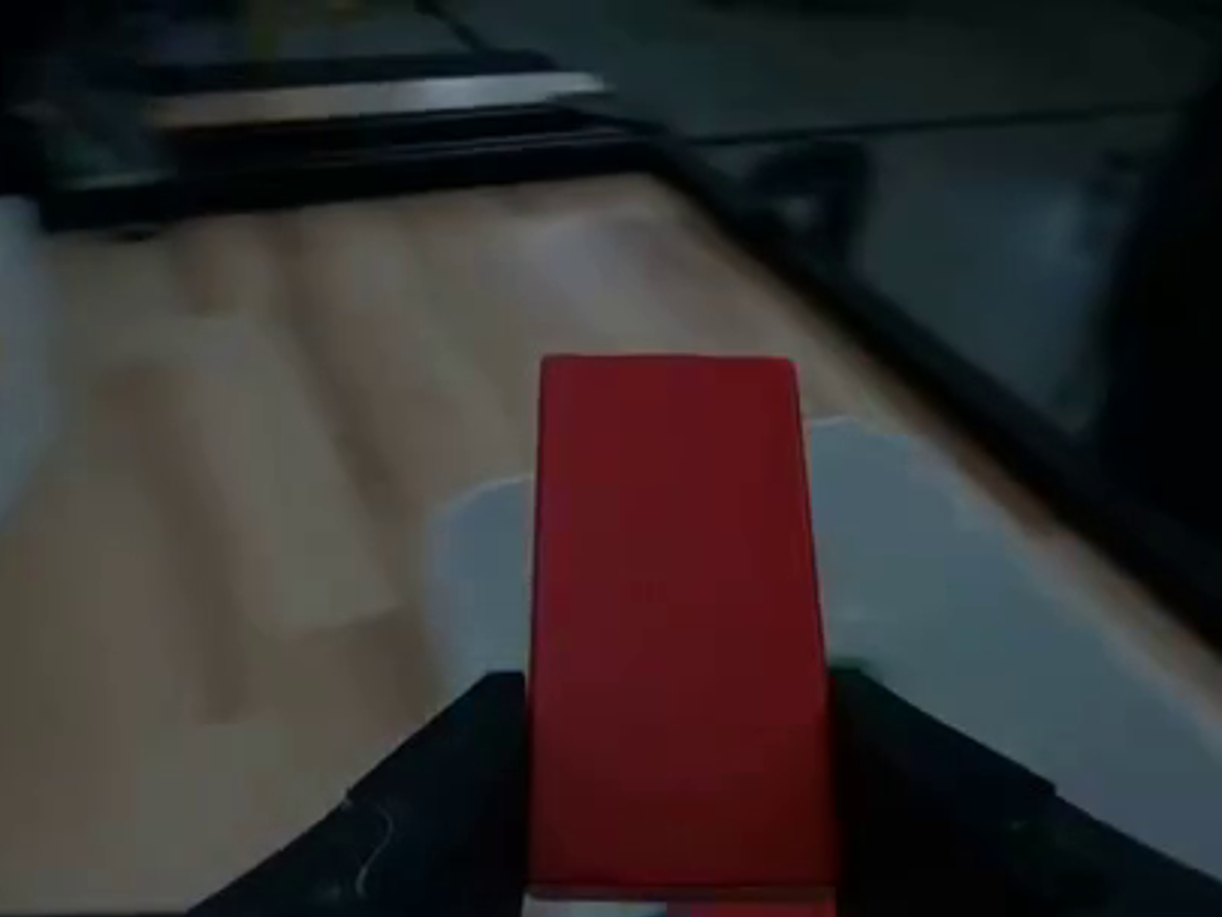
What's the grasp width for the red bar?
approximately 29 mm
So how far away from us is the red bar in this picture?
approximately 101 mm
